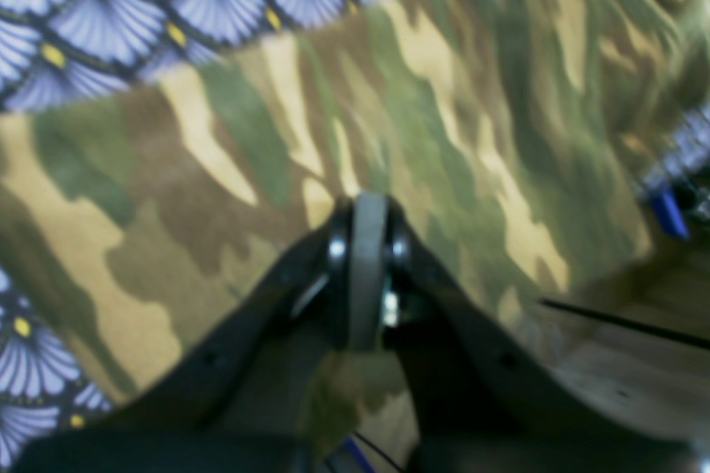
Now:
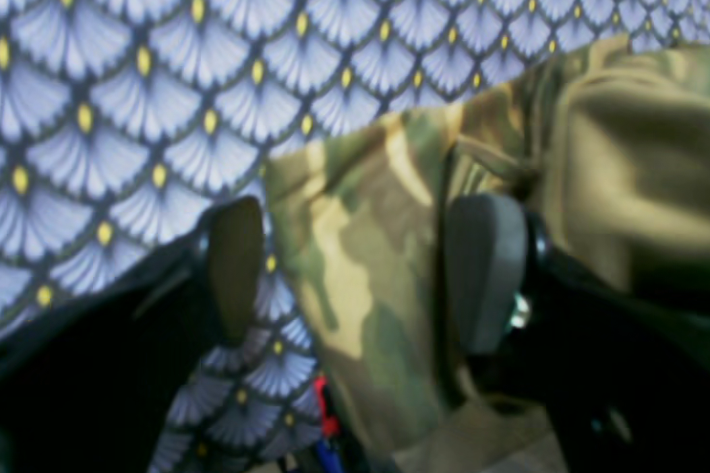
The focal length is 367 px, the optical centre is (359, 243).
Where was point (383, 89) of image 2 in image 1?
[123, 56]
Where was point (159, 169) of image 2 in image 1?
out of view
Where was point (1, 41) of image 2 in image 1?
out of view
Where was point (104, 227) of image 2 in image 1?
out of view
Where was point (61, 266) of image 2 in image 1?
out of view
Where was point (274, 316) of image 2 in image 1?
[64, 386]
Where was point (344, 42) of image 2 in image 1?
[29, 3]
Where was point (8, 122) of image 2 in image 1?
out of view
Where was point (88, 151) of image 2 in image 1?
out of view
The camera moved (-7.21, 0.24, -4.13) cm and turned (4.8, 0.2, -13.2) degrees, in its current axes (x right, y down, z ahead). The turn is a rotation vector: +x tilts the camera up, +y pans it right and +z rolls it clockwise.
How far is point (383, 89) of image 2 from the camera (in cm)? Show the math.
Match in image 1: (123, 56)
Lens distortion: small
Corrected for the turn = (123, 56) rotated by (-4.8, -0.2, 13.2) degrees = (175, 46)
Shift in x = 175 − 383 = -208 px
Pixels from centre = 175 − 359 = -184 px
Depth = (focal length × move right − pixels from centre × move ahead) / shift = (367 × (-7.21) − (-184) × (-4.13)) / (-208) = (-2646.07 − 759.92) / (-208) = -3405.99 / (-208) = 16.4 cm
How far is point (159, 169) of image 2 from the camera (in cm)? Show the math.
Match in image 1: out of view, so can't triangulate
Depth ≈ 12.9 cm
